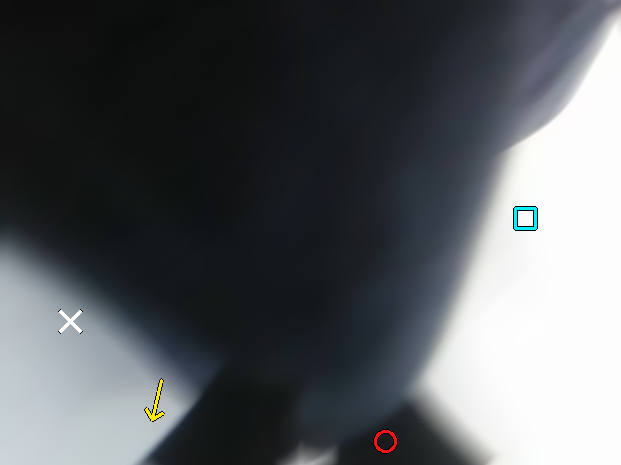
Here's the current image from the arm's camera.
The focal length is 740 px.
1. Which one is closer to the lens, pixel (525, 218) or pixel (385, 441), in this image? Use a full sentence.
In this photo, of pixel (525, 218) and pixel (385, 441), the one closer to the camera is pixel (385, 441).
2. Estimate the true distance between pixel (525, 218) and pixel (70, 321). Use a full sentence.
The direct distance between pixel (525, 218) and pixel (70, 321) works out to 0.109 m.
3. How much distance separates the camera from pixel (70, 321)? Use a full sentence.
Relative to the camera, pixel (70, 321) sits at a depth of 0.164 m.
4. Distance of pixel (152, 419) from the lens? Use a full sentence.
Pixel (152, 419) is at a depth of 0.164 m.
